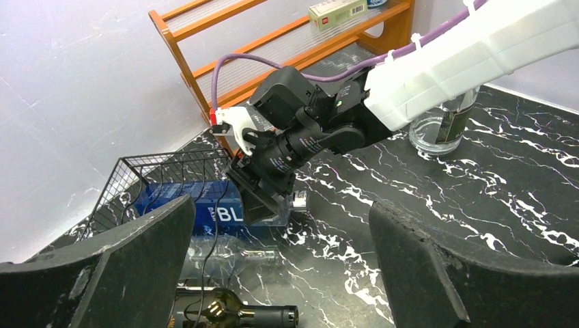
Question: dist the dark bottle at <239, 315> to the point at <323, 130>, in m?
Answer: I'd say 0.26 m.

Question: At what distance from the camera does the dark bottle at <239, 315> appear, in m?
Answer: The dark bottle at <239, 315> sits about 0.39 m away.

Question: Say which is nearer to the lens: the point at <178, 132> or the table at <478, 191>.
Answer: The nearer one is the table at <478, 191>.

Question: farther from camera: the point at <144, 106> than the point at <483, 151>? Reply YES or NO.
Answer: YES

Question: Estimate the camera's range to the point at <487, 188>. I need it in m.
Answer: That's 0.49 m.

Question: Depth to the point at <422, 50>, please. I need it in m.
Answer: 0.27 m.

